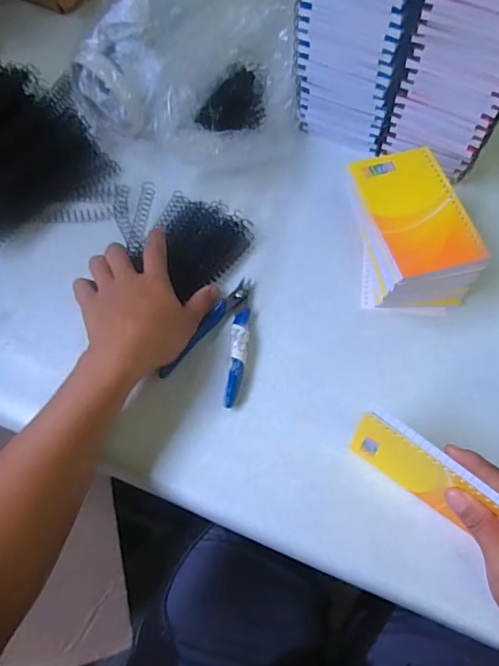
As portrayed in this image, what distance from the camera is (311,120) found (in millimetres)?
537

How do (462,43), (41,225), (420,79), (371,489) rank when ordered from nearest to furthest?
(371,489)
(462,43)
(420,79)
(41,225)

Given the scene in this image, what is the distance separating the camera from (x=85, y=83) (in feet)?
1.70

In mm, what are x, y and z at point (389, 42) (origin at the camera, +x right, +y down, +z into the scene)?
(122, -248, 426)

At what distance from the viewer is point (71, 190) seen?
20.83 inches

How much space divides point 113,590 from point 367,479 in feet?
1.07

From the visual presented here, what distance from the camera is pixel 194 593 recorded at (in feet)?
1.52

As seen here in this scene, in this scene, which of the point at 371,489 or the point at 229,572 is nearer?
the point at 371,489

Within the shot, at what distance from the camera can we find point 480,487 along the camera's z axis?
286 millimetres

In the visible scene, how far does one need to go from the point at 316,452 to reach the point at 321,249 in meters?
0.21

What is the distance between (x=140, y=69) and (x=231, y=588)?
1.734 feet

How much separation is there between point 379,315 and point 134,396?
0.23 m

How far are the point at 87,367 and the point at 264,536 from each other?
0.604ft

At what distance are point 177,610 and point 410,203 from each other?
17.10 inches

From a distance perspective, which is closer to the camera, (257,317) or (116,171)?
(257,317)

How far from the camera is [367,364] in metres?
0.42

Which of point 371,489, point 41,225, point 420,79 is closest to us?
point 371,489

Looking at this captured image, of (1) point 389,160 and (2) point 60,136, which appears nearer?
(1) point 389,160

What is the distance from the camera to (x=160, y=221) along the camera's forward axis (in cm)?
49.1

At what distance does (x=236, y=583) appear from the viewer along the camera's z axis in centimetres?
47.0

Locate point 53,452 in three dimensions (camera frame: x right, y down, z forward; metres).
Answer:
(-0.132, 0.083, 0.334)

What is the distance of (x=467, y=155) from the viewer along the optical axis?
47.7 centimetres

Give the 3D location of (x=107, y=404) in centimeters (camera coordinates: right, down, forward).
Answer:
(-10.2, 5.3, 35.7)
